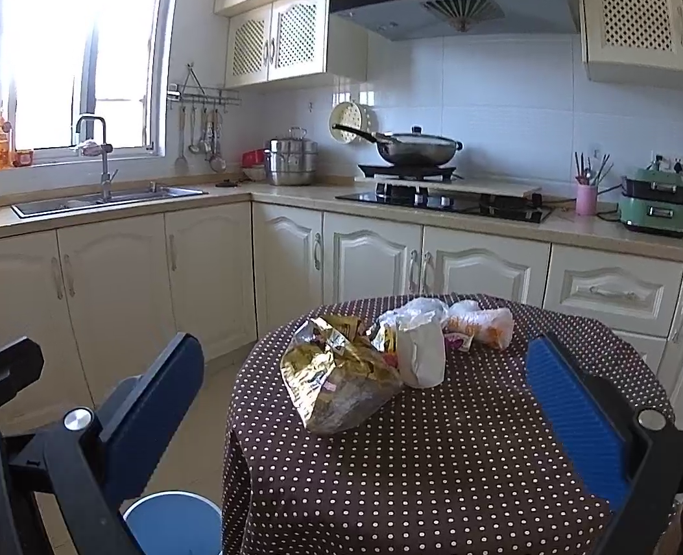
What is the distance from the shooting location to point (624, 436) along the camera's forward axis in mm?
66

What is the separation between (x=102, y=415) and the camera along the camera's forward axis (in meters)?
0.078

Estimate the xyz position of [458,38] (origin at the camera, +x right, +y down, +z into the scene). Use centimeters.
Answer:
(52.1, -105.5, 150.2)

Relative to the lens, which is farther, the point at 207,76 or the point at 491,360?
the point at 207,76

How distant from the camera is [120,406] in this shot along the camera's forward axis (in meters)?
0.082

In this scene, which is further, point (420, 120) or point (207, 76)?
point (207, 76)

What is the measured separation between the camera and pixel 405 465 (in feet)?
1.128

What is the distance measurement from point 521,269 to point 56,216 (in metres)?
1.429

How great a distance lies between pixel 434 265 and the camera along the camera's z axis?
1.244 m

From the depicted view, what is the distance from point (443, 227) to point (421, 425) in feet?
2.894

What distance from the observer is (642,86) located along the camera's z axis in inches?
43.21

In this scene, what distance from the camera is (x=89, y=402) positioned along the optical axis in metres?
1.229

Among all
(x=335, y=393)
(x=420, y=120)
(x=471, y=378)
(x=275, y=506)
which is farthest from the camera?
(x=420, y=120)

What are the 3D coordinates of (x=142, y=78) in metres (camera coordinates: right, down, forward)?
(-1.077, -1.006, 1.741)

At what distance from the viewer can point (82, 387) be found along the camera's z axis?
1.197 metres

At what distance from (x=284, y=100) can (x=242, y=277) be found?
110.7 centimetres

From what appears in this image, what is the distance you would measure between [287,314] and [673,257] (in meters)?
1.464

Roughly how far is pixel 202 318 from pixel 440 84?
4.798 feet

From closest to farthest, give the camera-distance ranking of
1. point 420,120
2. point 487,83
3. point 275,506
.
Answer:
point 275,506 < point 487,83 < point 420,120

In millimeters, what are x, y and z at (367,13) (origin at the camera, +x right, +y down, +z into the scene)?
(91, -1021, 1318)

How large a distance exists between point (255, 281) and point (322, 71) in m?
1.001

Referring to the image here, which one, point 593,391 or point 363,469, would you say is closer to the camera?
point 593,391

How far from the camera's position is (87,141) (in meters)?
1.388
